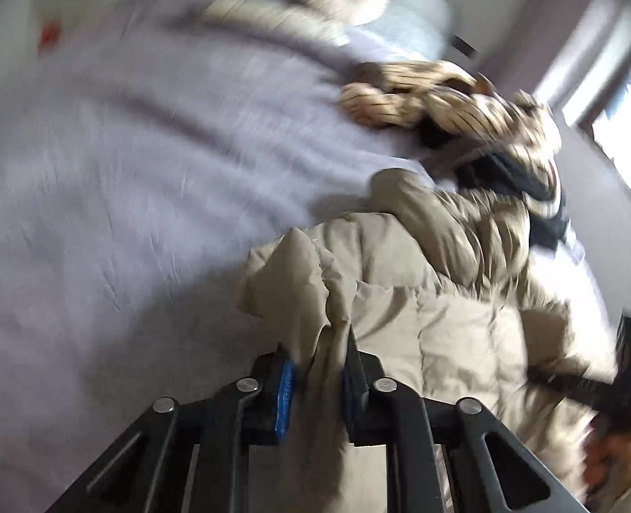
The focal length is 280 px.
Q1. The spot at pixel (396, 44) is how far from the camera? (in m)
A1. The spot at pixel (396, 44) appears at a camera distance of 1.041 m.

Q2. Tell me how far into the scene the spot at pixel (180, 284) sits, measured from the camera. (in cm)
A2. The depth of the spot at pixel (180, 284) is 17.7 cm.

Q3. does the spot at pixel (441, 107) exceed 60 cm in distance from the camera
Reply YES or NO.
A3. NO

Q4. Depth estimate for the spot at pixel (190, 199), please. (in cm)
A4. The range from the camera to the spot at pixel (190, 199) is 21.7 cm.

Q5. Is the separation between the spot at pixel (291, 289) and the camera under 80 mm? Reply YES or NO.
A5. NO

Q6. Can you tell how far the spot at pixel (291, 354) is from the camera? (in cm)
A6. The range from the camera to the spot at pixel (291, 354) is 9.7 cm.

